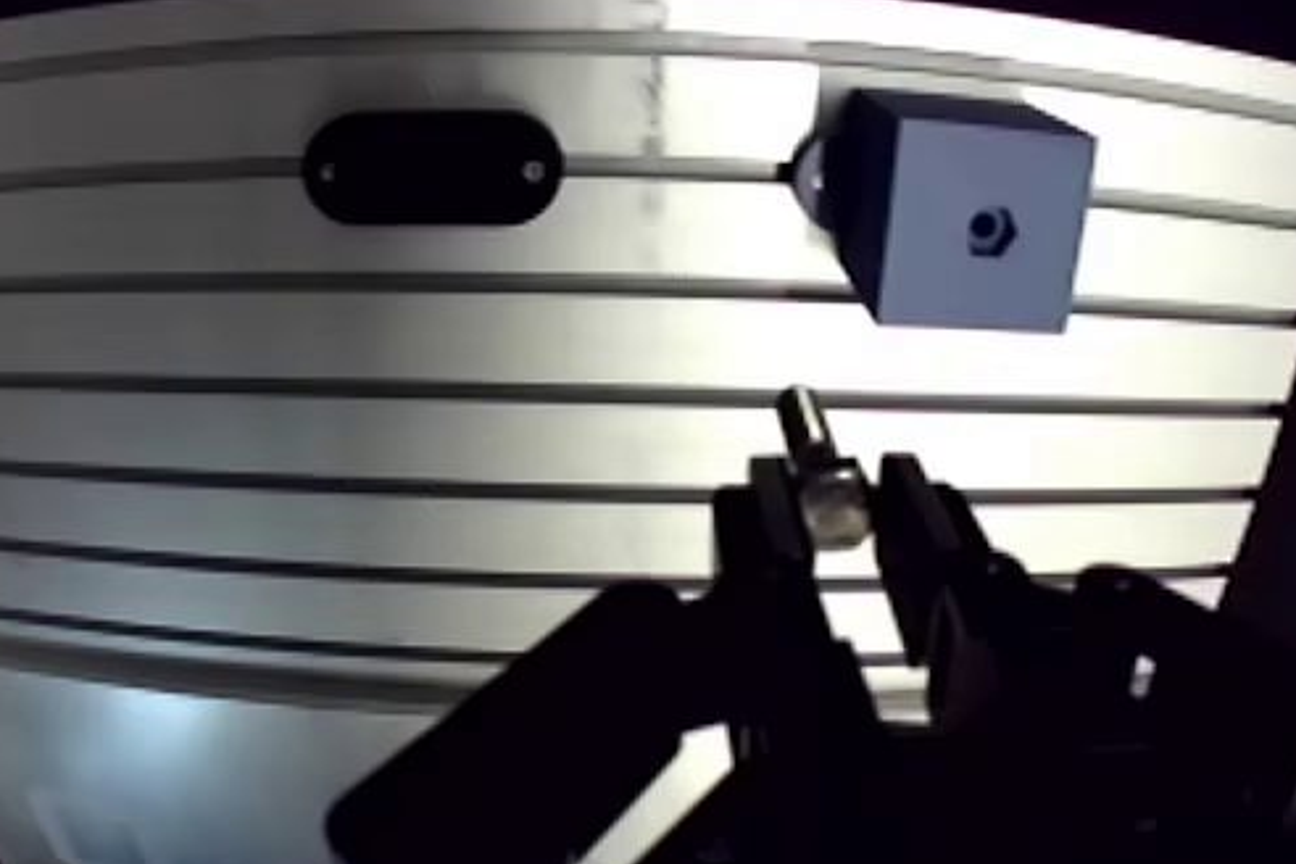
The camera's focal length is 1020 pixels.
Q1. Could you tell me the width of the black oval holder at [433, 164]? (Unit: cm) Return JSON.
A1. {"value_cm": 4.5}

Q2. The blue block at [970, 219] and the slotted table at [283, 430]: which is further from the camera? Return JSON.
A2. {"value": "slotted table"}

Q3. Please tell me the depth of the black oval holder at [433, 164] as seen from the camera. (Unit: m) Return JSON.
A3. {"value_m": 0.373}

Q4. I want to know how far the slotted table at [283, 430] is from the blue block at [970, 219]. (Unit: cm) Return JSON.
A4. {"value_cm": 30.7}

